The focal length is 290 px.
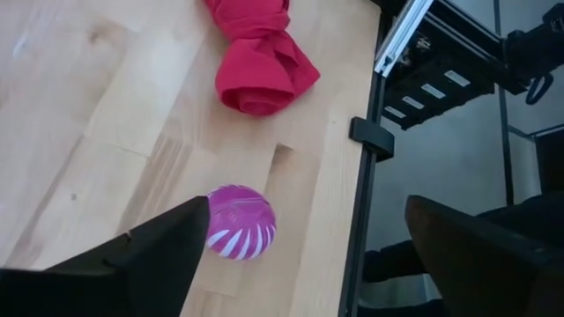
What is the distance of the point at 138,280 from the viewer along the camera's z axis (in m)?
0.065

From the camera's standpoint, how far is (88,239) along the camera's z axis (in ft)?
0.602

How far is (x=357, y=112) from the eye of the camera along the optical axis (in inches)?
12.30

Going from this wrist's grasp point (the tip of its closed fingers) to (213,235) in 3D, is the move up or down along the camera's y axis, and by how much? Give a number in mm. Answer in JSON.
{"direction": "down", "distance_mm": 28}

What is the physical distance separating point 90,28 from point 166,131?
0.101 meters

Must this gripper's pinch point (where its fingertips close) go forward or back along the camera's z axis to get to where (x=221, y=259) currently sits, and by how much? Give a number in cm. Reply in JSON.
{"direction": "forward", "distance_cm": 10.3}

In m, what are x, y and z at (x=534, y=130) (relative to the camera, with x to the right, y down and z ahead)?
(1.787, -0.216, 2.014)

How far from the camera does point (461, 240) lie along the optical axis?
7.8 cm

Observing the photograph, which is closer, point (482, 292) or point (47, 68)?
point (482, 292)

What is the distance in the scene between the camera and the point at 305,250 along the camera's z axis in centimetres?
24.2

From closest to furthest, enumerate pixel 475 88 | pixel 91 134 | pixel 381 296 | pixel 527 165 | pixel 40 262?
pixel 40 262, pixel 91 134, pixel 475 88, pixel 381 296, pixel 527 165

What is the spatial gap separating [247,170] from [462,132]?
5.908 feet

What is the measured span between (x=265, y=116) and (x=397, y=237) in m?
1.179

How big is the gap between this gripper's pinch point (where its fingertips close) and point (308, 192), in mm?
151

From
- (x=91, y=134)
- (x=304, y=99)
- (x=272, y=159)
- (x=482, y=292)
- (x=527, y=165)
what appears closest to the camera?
(x=482, y=292)

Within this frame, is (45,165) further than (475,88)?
No

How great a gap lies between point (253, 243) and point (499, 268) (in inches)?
5.48

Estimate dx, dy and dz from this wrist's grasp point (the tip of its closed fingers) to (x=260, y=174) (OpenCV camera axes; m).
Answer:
(-0.030, -0.007, 0.136)

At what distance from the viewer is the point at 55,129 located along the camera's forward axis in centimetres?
19.3

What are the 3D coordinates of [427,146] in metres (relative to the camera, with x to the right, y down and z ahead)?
(0.763, -0.077, 1.508)

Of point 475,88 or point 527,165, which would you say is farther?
point 527,165

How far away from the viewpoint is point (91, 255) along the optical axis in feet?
0.208

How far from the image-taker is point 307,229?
249mm

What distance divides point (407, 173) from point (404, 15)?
1.198 metres

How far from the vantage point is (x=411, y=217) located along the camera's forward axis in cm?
10.4

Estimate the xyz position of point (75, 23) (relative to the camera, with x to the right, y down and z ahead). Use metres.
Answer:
(-0.162, -0.107, 0.219)

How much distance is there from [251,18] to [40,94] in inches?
6.52
